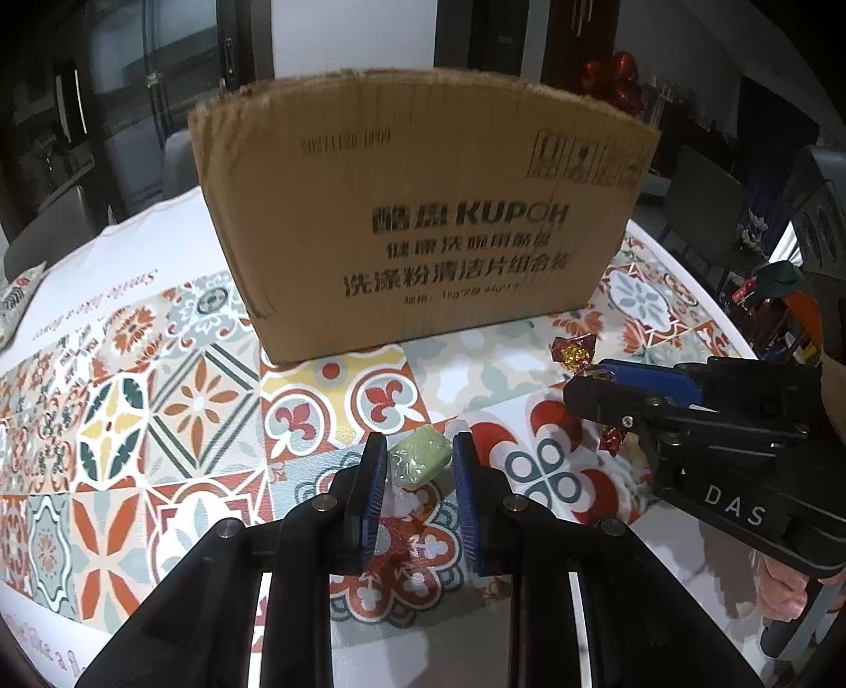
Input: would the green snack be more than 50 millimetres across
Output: no
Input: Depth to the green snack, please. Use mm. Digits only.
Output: 129
